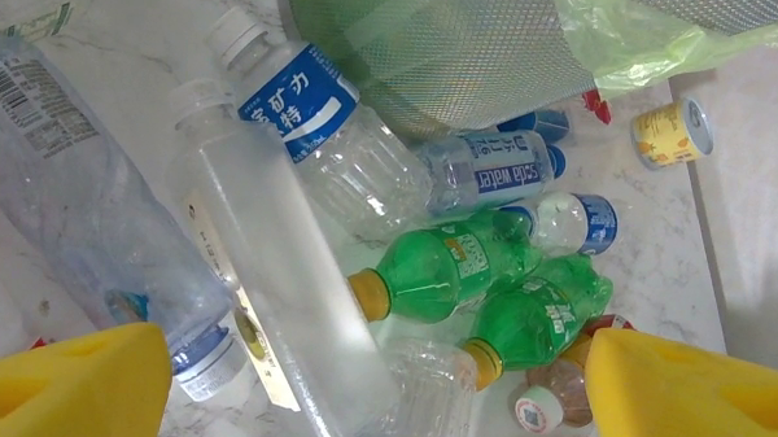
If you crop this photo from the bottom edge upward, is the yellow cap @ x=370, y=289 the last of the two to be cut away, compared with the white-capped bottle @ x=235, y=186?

no

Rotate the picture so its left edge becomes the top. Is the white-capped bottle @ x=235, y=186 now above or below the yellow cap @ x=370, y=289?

above

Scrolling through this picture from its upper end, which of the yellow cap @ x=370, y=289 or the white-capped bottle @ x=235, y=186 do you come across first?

the white-capped bottle

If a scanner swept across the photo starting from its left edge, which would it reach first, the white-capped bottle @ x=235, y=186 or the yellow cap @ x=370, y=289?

the white-capped bottle

